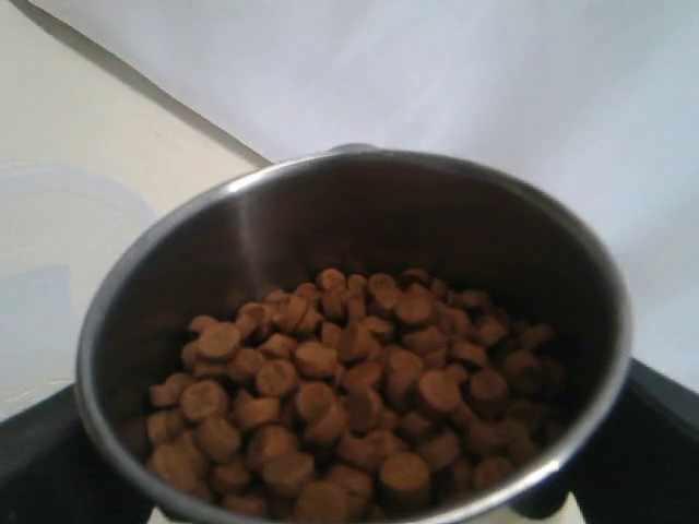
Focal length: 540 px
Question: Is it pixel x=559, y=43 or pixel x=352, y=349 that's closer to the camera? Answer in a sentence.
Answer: Pixel x=559, y=43 and pixel x=352, y=349 differ in depth, and the closer of them is pixel x=352, y=349.

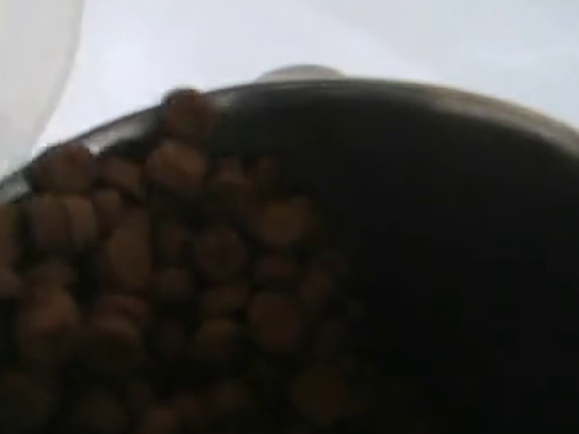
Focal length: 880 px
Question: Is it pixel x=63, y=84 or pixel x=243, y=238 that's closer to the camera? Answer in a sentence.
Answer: Pixel x=63, y=84 and pixel x=243, y=238 differ in depth, and the closer of them is pixel x=243, y=238.

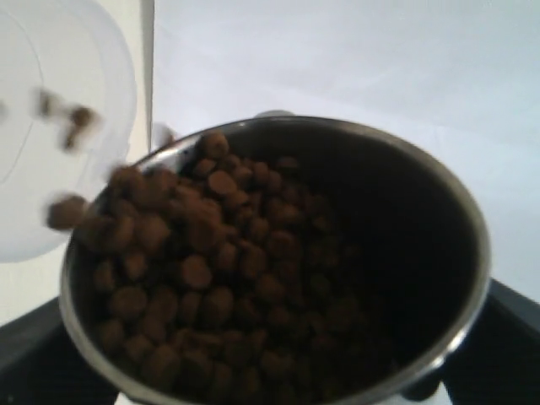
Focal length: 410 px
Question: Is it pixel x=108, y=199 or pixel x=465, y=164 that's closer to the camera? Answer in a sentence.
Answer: Pixel x=108, y=199 and pixel x=465, y=164 differ in depth, and the closer of them is pixel x=108, y=199.

